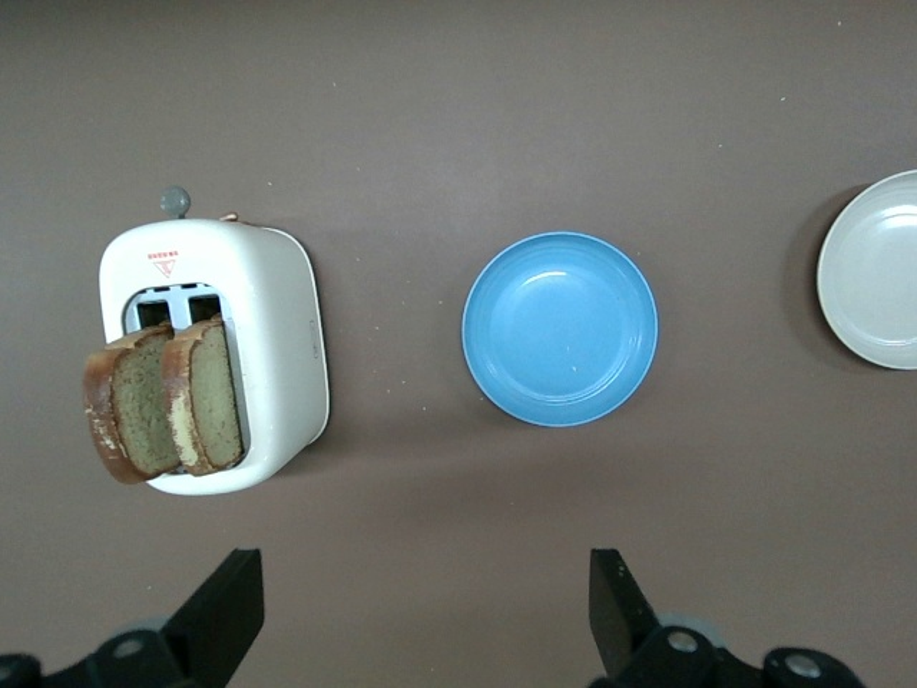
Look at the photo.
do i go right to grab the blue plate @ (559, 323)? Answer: Yes.
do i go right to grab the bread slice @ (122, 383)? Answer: No.
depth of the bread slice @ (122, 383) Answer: About 37.5 cm.
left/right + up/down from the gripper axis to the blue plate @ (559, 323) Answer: Right: 11.0 cm; up: 5.4 cm.
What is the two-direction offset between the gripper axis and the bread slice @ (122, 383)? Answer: Left: 22.2 cm; up: 2.1 cm.
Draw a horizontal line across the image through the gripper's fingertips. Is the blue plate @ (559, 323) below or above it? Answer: Above.
